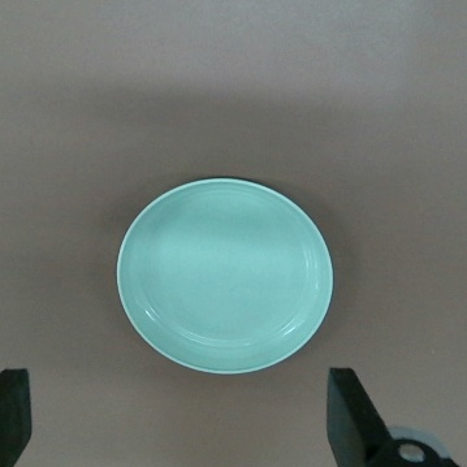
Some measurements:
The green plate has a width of twenty centimetres.
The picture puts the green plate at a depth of forty-eight centimetres.
